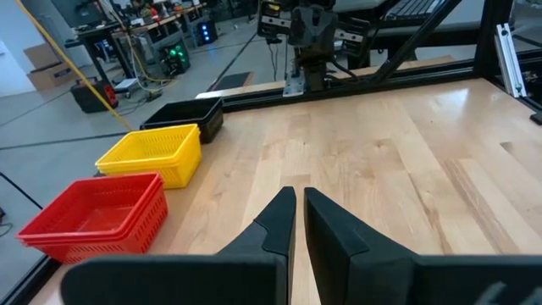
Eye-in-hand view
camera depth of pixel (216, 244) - 0.355 metres
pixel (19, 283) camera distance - 0.340 metres
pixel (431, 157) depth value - 0.411 metres
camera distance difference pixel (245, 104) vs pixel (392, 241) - 0.642 metres
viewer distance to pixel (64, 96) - 4.840 metres
